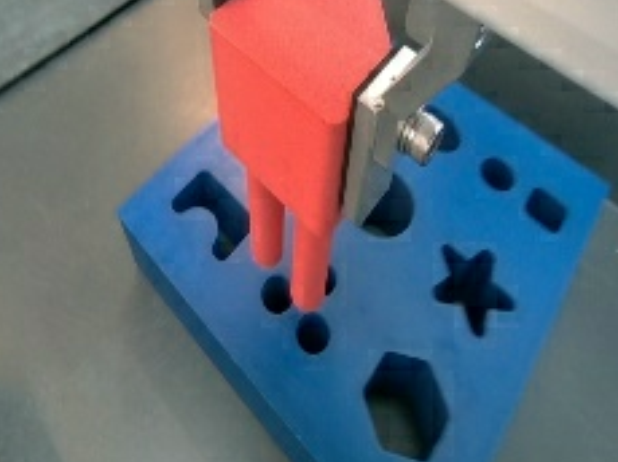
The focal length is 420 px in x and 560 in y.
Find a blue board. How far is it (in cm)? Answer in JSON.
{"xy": [396, 401], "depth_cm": 26.2}
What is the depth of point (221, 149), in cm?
29.3
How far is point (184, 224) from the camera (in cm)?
26.5
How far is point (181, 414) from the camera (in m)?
0.262
